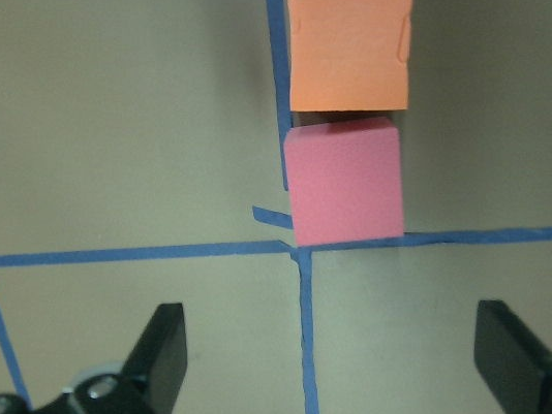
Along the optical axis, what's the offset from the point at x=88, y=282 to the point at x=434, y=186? Around -5.0 centimeters
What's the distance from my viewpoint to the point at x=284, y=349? Around 36.6 centimeters
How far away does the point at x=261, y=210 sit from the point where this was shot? Around 32.9 centimeters
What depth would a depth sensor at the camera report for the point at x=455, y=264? Around 32.9 centimeters
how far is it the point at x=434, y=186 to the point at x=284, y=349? Around 16.4 centimeters
